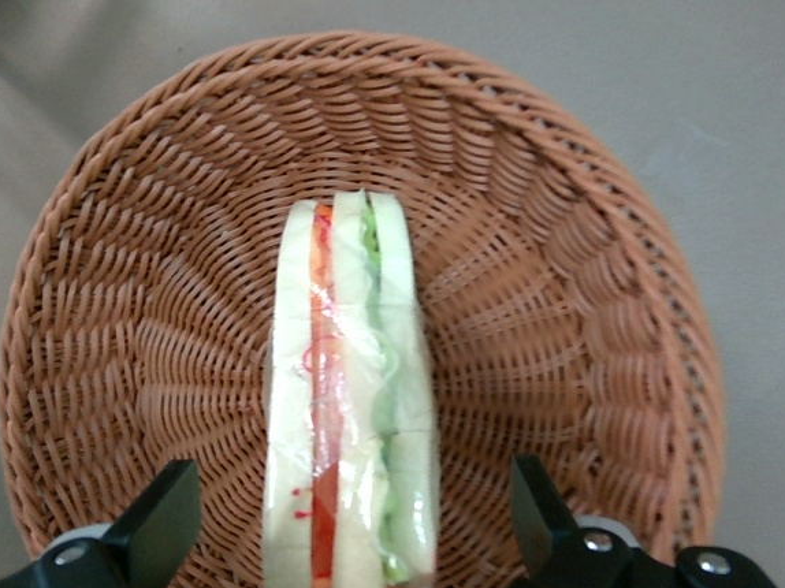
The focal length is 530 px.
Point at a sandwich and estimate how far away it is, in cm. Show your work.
Location: (350, 399)
Endpoints: (267, 389), (431, 393)
Span in pixels = √((431 - 267)² + (393 - 389)²) = 164 px
Real span ≈ 5.1 cm
Distance from the camera = focal length × real span / span in pixels = 530 × 5.1 / 164 = 16.5 cm
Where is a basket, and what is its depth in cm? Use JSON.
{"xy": [129, 316], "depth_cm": 26.8}
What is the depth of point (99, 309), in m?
0.25
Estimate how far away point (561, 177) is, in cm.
19.2
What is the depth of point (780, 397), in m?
0.23
